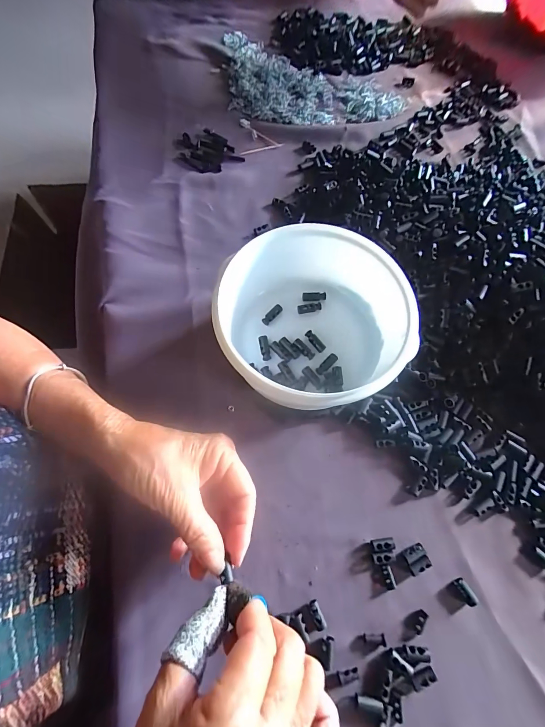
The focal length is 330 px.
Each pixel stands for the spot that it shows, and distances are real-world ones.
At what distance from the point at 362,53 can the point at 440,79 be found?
123 millimetres

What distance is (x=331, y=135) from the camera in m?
0.43

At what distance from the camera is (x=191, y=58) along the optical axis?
0.50m

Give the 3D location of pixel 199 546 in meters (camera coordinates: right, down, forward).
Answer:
(-0.046, 0.117, 0.209)

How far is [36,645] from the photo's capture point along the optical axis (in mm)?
208

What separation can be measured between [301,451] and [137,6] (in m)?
0.72

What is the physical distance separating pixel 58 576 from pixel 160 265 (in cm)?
29.0

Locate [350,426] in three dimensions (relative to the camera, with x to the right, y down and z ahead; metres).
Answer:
(0.072, 0.058, 0.302)

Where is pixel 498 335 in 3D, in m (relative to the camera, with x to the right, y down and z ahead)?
(0.204, -0.025, 0.298)

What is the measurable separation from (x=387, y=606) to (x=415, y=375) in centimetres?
19.1

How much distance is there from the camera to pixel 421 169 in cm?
36.5

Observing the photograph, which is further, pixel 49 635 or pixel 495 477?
pixel 495 477

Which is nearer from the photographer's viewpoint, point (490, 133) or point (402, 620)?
point (402, 620)

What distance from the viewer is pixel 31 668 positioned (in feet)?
0.66

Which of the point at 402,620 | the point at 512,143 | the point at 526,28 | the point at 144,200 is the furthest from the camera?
the point at 526,28

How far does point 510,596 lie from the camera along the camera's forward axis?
0.26 meters

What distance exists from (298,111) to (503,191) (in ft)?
0.93

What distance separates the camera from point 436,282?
0.32 meters

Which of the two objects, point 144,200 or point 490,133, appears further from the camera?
point 490,133

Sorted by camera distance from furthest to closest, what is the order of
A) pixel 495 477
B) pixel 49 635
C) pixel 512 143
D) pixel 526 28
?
1. pixel 526 28
2. pixel 512 143
3. pixel 495 477
4. pixel 49 635

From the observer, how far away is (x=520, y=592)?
0.26 meters

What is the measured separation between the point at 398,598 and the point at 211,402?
8.70 inches

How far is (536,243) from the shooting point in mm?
303
